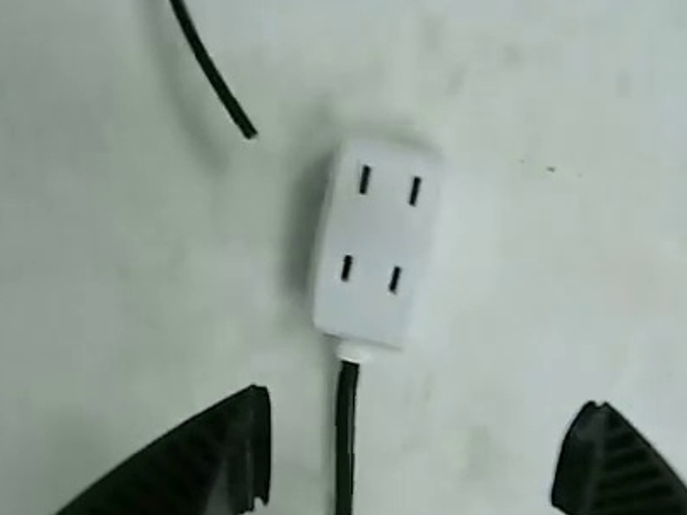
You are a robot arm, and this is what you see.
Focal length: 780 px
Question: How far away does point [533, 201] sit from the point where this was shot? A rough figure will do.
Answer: Depth: 8 in.

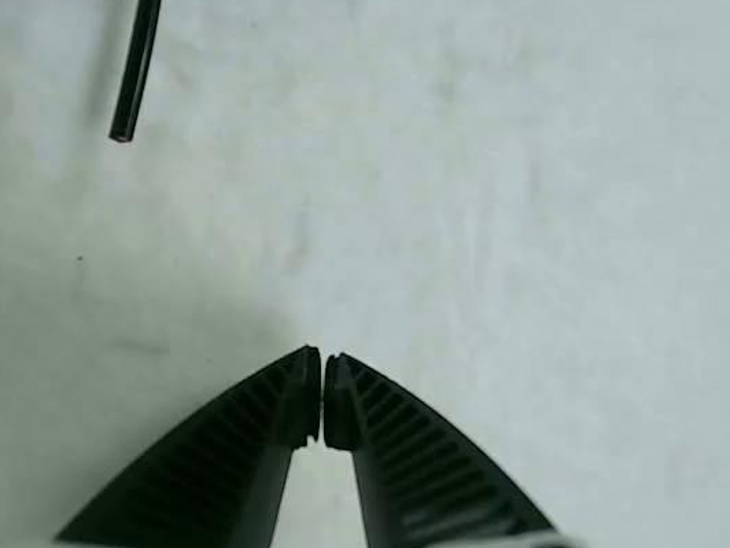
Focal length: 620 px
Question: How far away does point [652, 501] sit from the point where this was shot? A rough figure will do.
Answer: Depth: 7 in.

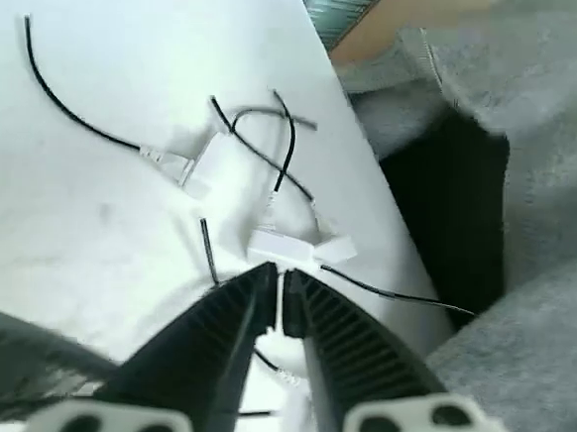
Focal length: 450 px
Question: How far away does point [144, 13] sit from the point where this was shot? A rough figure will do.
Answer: Depth: 14 in.

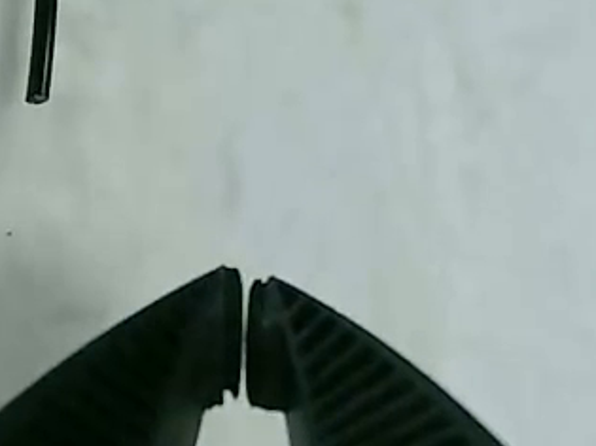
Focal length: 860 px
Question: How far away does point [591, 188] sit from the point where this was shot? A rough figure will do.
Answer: Depth: 8 in.

